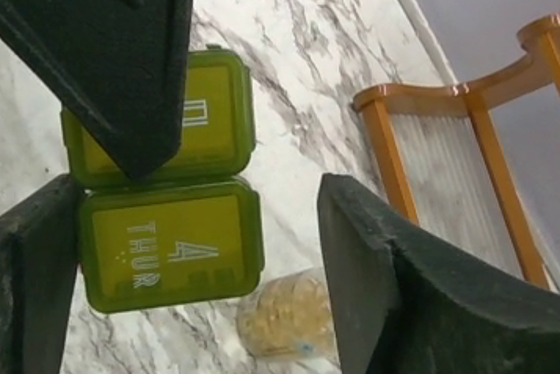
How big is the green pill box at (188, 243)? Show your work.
True span ≈ 4.0 cm
Opposite edges: (80, 254), (261, 237)
Span in the image = √((261 - 80)² + (254 - 237)²) = 182 px
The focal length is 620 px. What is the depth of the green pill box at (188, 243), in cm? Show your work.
Distance = focal length · true span / span in the image = 620 · 4.0 / 182 = 13.6 cm
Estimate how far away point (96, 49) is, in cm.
12.2
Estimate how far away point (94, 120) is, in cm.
12.5
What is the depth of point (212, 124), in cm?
13.7
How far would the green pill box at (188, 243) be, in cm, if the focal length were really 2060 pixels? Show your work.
Distance = focal length · true span / span in the image = 2060 · 4.0 / 182 = 45.3 cm
